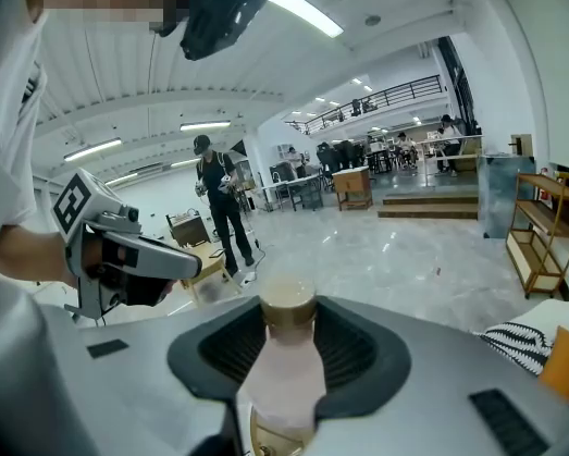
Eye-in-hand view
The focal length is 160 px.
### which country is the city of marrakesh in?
marrakesh is in morocco.

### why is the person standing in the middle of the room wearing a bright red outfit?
they're not in red, their outfit is black.

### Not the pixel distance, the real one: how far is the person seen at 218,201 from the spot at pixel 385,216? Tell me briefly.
My estimate is 2.32 m.

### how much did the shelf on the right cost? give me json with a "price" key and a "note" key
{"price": null, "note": "can't tell the shelf's price from a photo"}

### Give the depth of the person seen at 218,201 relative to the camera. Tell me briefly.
That's 1.80 m.

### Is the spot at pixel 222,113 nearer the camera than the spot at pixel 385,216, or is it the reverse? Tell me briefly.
Closer: the spot at pixel 385,216

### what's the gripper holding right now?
it's holding a pale pinkish bottle with a tan or gold-looking cap.

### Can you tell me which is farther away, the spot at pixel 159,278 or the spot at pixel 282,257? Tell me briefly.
the spot at pixel 282,257

